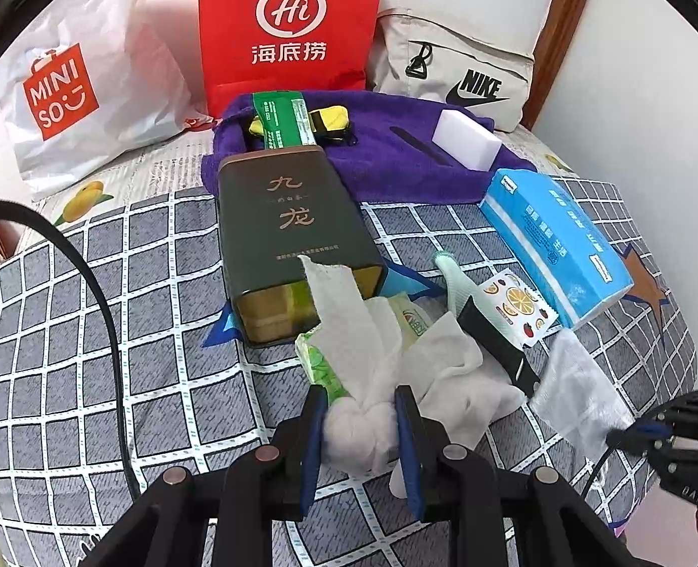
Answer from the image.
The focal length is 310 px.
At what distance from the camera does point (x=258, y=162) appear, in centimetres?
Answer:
19.0 cm.
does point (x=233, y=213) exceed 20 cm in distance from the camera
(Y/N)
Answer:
N.
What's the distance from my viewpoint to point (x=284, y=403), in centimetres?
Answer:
16.1 cm.
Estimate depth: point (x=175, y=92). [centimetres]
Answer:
29.0 cm.
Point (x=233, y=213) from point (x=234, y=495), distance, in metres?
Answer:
0.141 m.
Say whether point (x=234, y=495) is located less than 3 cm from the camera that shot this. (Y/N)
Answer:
N.
